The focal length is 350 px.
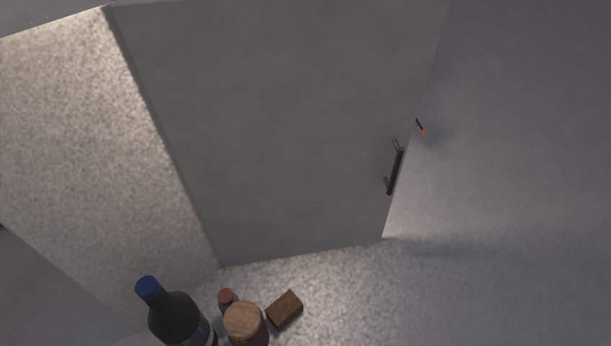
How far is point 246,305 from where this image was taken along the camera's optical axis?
624mm

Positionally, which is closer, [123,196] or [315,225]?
[123,196]

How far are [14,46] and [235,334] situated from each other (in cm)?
50.2

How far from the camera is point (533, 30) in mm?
1524

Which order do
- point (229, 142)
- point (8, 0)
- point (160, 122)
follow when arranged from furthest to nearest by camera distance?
point (229, 142) → point (160, 122) → point (8, 0)

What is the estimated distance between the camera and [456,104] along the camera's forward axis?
3.935ft

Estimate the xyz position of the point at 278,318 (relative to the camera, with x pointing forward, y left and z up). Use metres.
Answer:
(0.701, 0.055, -0.294)

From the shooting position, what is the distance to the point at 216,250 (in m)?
0.765

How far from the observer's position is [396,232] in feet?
2.869

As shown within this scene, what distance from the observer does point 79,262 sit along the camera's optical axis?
519mm

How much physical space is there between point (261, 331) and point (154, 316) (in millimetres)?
192

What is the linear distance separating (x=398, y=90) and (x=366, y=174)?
0.606ft

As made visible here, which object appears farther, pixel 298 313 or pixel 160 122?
pixel 298 313

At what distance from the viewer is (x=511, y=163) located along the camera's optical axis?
101.9cm

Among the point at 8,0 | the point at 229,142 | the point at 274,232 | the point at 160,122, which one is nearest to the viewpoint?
the point at 8,0

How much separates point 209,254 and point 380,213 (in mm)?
383

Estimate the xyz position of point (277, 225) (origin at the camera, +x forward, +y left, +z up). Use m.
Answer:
(0.721, 0.058, -0.109)

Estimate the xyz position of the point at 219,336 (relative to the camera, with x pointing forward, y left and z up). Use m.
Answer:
(0.721, 0.180, -0.340)

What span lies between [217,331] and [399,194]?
56.8 cm

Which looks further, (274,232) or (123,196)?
(274,232)

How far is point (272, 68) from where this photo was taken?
0.443 meters

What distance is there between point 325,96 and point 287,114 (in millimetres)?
61

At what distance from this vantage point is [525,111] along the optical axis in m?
1.170
